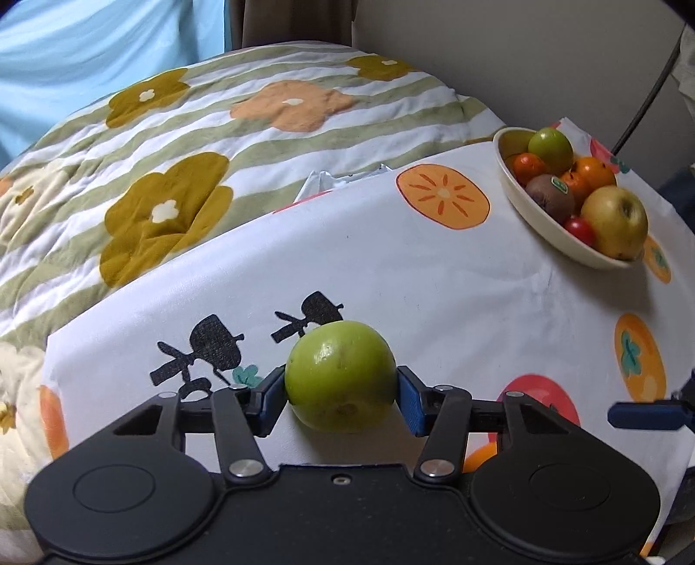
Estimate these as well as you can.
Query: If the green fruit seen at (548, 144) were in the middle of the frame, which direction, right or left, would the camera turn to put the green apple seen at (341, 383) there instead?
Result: left
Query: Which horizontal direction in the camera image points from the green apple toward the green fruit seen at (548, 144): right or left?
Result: right
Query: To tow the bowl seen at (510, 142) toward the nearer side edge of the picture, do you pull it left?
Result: no
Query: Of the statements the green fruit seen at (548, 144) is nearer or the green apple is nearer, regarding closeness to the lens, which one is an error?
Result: the green fruit is nearer
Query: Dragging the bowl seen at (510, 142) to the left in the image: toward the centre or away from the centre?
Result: toward the centre
